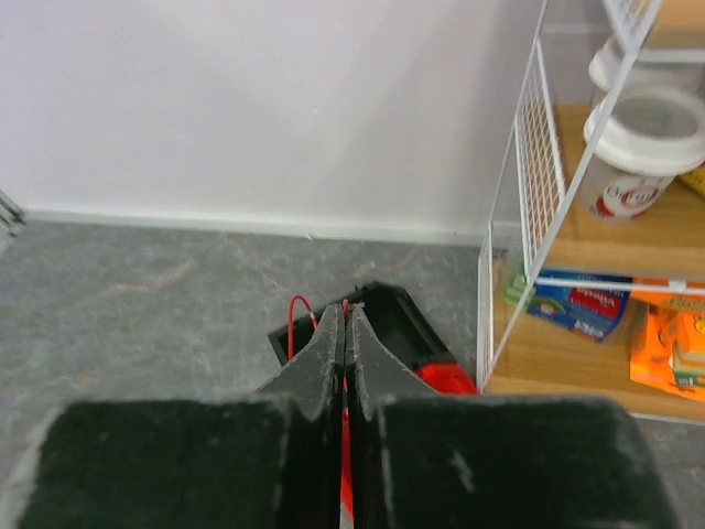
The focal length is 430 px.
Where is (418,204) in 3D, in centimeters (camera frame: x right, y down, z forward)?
(9.7, -8.7, 61.8)

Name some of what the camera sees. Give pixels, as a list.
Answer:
- thin red cable (291,320)

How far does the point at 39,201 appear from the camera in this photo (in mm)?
752

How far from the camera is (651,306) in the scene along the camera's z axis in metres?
0.482

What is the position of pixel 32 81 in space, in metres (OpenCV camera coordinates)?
(-0.408, -0.236, 0.547)

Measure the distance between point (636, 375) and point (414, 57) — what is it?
42.5 centimetres

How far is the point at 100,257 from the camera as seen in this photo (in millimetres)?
681

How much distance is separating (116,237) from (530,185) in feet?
2.096

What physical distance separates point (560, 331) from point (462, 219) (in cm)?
20.4

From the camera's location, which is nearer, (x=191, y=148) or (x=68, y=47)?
(x=68, y=47)

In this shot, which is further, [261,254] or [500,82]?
[261,254]

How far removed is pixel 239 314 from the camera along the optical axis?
59.4cm

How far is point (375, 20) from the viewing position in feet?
1.393

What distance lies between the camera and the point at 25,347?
597 mm

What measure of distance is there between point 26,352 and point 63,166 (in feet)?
0.939

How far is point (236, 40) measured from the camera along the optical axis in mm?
462

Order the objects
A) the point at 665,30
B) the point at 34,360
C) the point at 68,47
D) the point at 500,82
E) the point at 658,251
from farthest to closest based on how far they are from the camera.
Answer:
the point at 34,360
the point at 68,47
the point at 500,82
the point at 658,251
the point at 665,30

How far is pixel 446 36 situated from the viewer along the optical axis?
42.7cm
